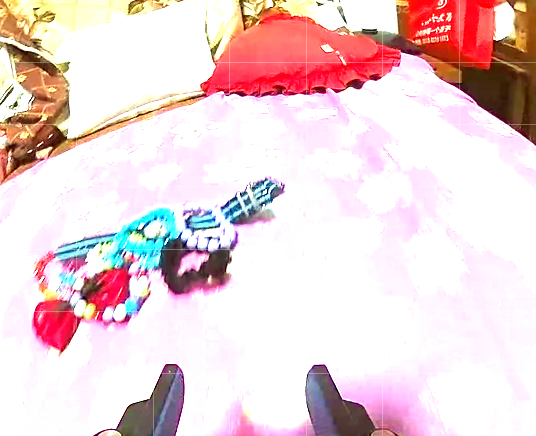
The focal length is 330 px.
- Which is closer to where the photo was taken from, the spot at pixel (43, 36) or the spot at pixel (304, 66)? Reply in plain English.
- Of the spot at pixel (43, 36) and the spot at pixel (304, 66), nearest the camera position is the spot at pixel (304, 66).
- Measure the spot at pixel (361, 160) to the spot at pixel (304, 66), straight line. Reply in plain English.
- Straight-line distance, the spot at pixel (361, 160) to the spot at pixel (304, 66): 12.1 in.
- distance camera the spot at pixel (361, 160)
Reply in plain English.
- The distance from the camera to the spot at pixel (361, 160) is 14.1 in.
